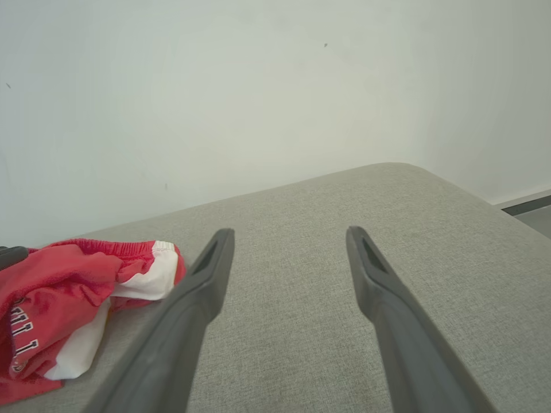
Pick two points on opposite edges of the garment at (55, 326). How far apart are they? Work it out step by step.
Real span ≈ 9.7 cm
Opposite edges: (19, 262), (82, 374)
Apparent span = √((82 - 19)² + (374 - 262)²) = 129 px
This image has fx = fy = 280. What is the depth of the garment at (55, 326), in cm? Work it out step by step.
Depth = focal length × real span / apparent span = 280 × 9.7 / 129 = 21.1 cm
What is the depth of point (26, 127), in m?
0.507
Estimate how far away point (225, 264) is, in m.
0.097
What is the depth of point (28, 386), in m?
0.205
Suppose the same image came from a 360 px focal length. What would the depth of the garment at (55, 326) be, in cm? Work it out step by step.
Depth = focal length × real span / apparent span = 360 × 9.7 / 129 = 27.1 cm
